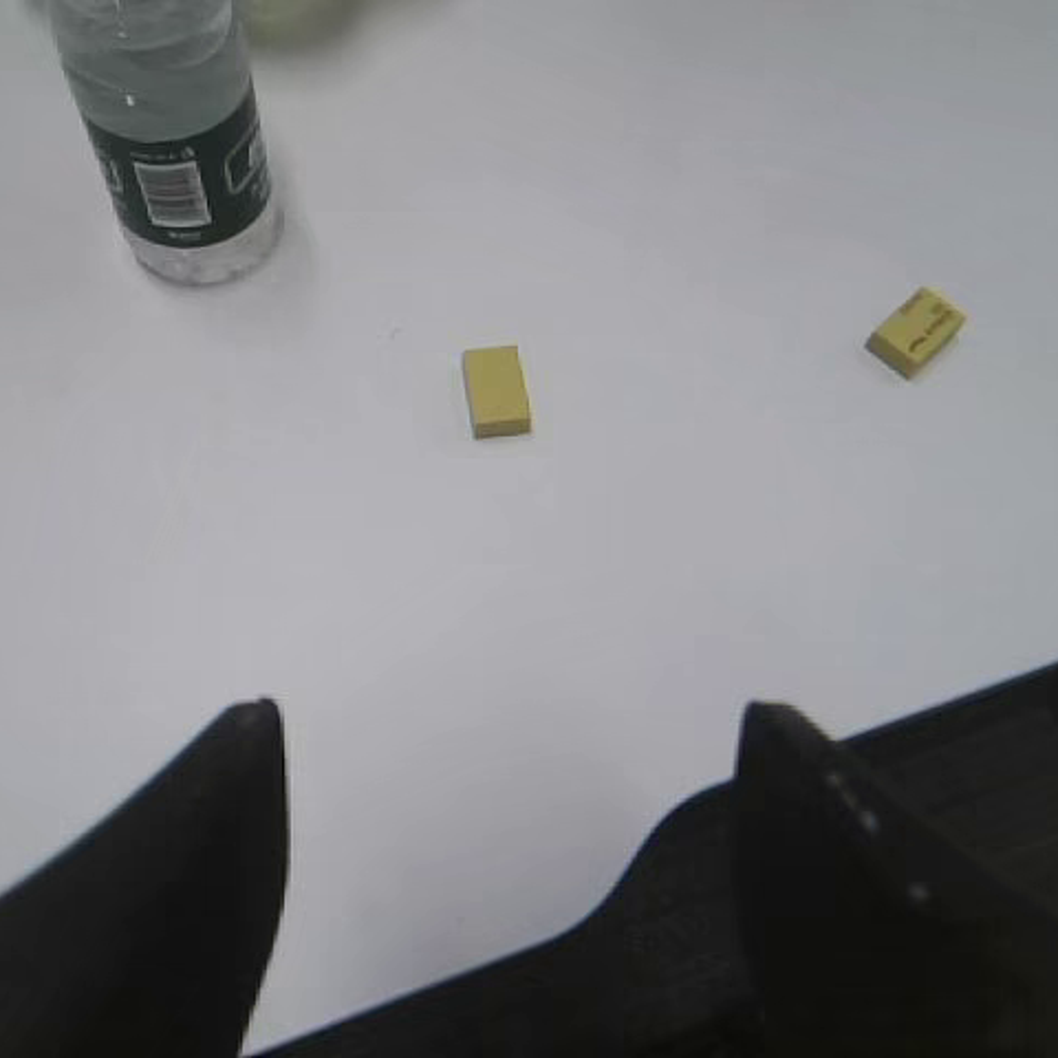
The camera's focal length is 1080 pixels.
The length of the yellow eraser located at (x=926, y=320) is what?
Answer:
My estimate is 3.4 cm.
Looking at this photo, what's the depth of the yellow eraser located at (x=926, y=320)?
Answer:
Estimated at 41.7 cm.
Across, is the yellow eraser located at (x=926, y=320) bigger than 1 cm? Reply YES or NO.
Answer:
YES
